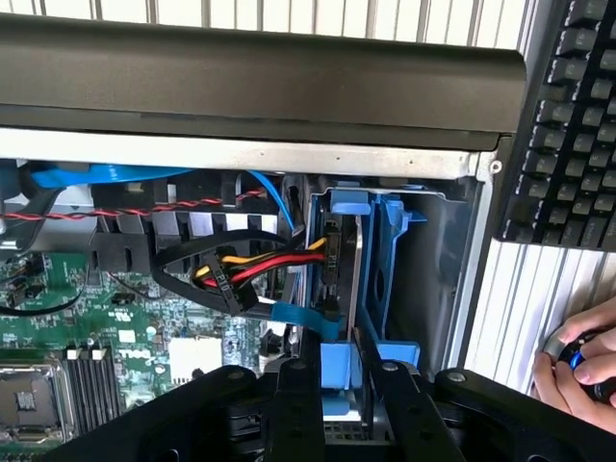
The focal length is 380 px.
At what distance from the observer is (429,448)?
7.1 cm

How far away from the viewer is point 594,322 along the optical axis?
338mm

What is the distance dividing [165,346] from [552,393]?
357 millimetres

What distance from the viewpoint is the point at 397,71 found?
132mm

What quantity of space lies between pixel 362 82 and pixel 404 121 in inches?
0.82

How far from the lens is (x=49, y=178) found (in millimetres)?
155

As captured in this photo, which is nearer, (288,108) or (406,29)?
(288,108)

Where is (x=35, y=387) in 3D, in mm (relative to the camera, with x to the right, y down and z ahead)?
(-243, 136, 334)

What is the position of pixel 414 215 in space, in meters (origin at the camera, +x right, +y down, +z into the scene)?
(0.056, -0.010, 0.199)

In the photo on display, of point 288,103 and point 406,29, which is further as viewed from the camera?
point 406,29

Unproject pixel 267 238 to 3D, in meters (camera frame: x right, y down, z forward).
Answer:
(-0.022, 0.002, 0.204)

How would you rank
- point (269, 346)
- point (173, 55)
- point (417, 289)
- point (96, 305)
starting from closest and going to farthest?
point (173, 55) → point (417, 289) → point (269, 346) → point (96, 305)

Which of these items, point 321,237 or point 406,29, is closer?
point 321,237

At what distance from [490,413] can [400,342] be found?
0.311ft

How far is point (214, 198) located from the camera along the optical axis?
20.3 cm

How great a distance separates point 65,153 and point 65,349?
241 millimetres

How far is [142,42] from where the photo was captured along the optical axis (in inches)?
5.01

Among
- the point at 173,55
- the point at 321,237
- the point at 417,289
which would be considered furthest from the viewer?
the point at 417,289

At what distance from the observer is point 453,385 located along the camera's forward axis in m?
0.10

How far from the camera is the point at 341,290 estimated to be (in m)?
0.18

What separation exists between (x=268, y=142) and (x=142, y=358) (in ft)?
0.90

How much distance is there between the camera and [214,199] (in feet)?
0.67
